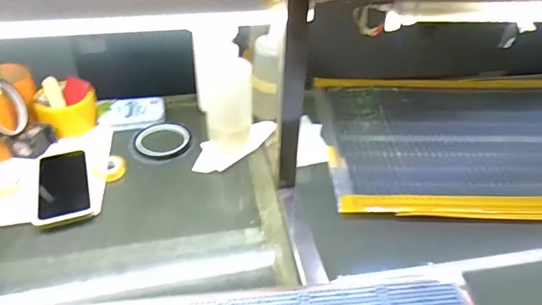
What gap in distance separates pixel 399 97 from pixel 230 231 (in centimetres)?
45.2

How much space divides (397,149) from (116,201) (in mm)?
452

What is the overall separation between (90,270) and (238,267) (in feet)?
0.60

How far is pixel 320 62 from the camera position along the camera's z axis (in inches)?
71.01

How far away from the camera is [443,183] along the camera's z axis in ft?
2.25

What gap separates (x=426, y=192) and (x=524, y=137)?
26.4 centimetres

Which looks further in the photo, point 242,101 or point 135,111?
point 135,111

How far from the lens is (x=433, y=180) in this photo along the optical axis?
694 millimetres

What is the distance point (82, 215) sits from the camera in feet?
2.00

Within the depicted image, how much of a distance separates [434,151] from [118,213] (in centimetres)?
50.8

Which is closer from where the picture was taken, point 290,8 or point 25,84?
point 290,8

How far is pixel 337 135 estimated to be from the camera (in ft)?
2.55

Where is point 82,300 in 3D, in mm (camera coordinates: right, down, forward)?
(-216, 170, 516)

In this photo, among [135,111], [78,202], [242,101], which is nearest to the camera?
[78,202]

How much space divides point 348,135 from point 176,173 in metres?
0.30

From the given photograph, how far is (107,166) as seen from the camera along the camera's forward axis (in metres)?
0.69

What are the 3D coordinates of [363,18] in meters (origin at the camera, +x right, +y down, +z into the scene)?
(0.111, -0.161, 0.540)

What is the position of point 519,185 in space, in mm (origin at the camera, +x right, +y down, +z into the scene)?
(381, 50, 689)

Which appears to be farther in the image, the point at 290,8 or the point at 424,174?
the point at 424,174

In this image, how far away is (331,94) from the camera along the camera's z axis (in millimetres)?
878

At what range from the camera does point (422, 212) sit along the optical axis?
637mm

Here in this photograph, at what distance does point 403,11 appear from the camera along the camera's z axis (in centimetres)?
51.7

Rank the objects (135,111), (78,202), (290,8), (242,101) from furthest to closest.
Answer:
(135,111) > (242,101) > (78,202) > (290,8)
